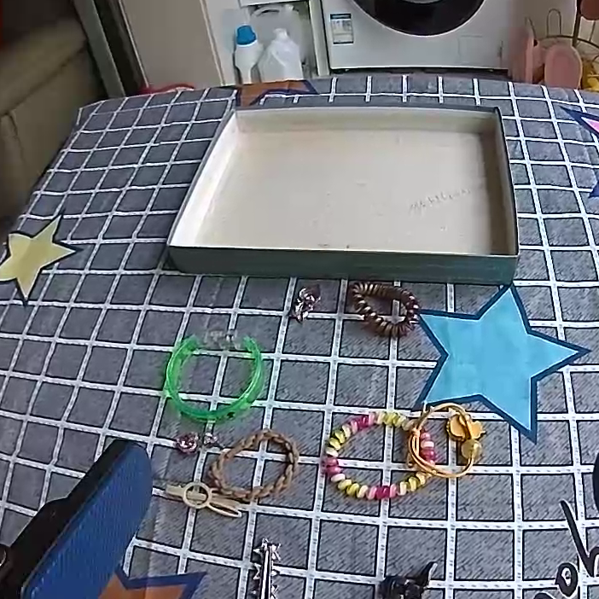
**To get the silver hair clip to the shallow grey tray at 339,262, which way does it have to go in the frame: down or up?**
Up

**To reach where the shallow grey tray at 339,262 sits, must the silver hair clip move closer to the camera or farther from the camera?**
Farther

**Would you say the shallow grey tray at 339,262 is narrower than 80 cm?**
Yes

